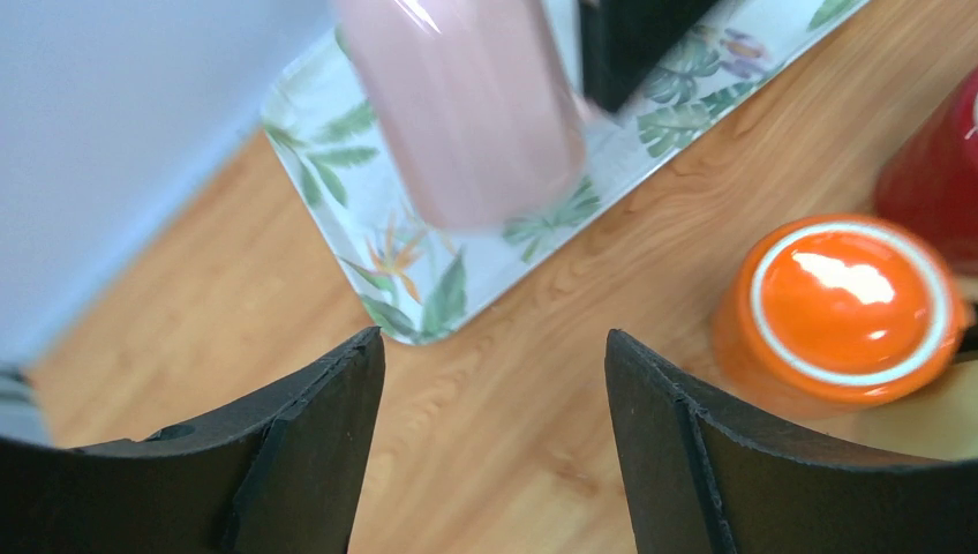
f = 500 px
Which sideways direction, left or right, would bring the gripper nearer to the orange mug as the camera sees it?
Right
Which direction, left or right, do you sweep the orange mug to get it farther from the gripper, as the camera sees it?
Right
